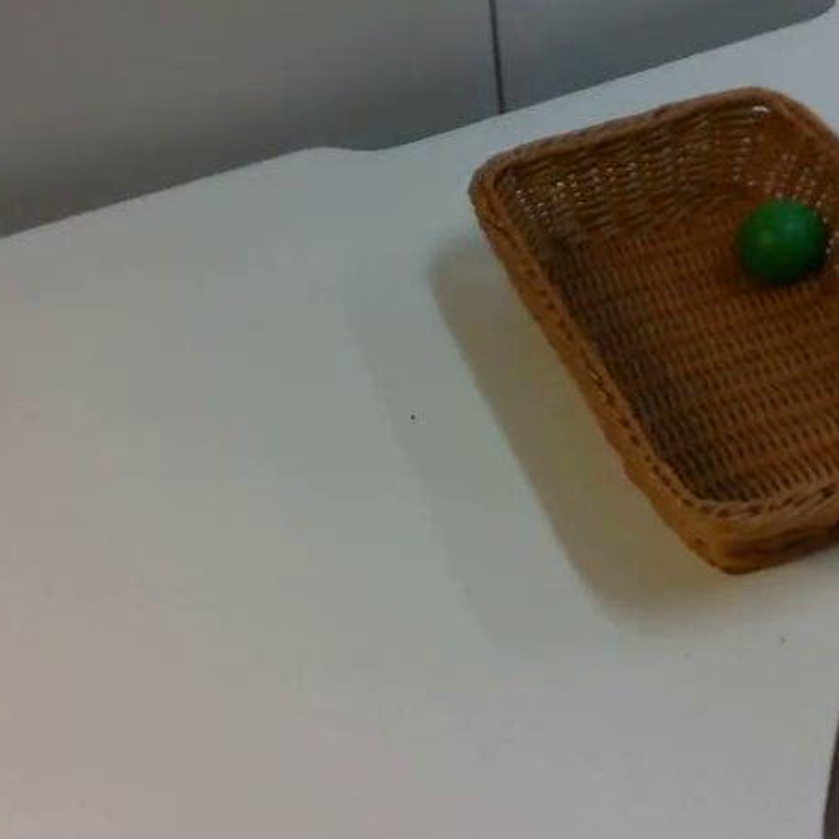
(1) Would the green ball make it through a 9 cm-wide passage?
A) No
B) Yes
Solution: B
